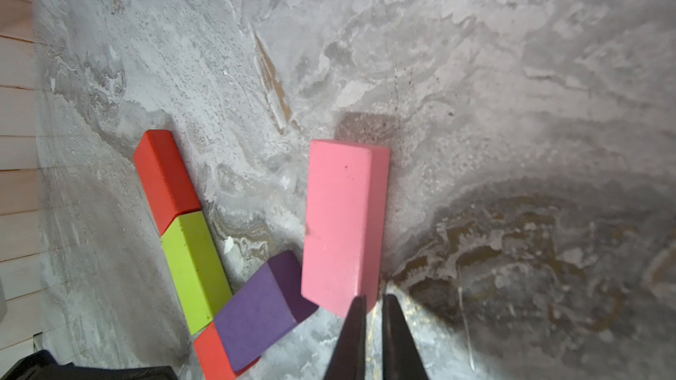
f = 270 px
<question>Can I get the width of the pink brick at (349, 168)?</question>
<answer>0.031 m</answer>
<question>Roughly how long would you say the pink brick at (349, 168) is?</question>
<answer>0.060 m</answer>
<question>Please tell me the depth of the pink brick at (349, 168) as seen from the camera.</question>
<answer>0.098 m</answer>
